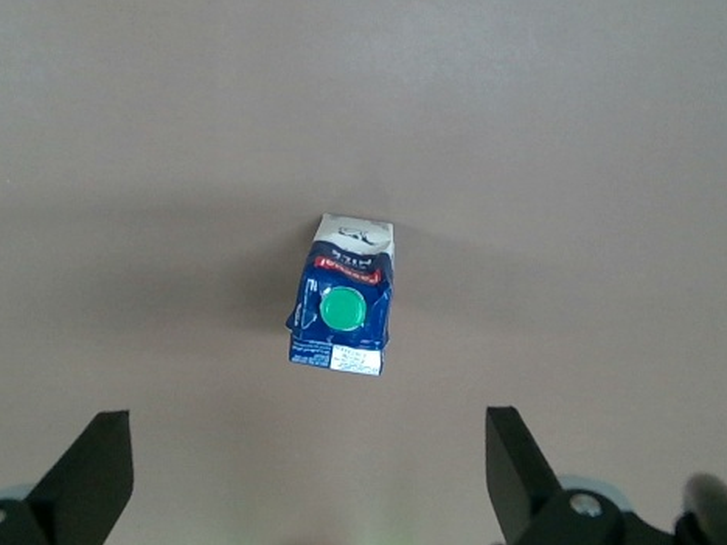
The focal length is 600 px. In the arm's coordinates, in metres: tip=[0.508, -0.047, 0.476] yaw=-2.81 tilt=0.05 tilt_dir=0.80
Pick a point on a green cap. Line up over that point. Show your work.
Green cap: pixel (342, 305)
Where the gripper would land: (354, 193)
Offset right in the image ≈ -0.004 m
Offset up in the image ≈ -0.058 m
Image right, in the arm's axes = (cos(yaw), sin(yaw)) = (cos(-2.81), sin(-2.81)) = (-0.946, -0.326)
Image up, in the arm's axes = (-sin(yaw), cos(yaw)) = (0.326, -0.946)
Move = offset right × image right + offset up × image up = -0.004 × (-0.946, -0.326) + (-0.058) × (0.326, -0.946) = (-0.015, 0.056) m
Target = tip + move = (0.508, -0.047) + (-0.015, 0.056) = (0.493, 0.009) m
Distance to move = √((-0.015)² + 0.056²) = 0.058 m
Lined up to begin with (within 0.02 m)? 0.058 ≥ 0.02, so no
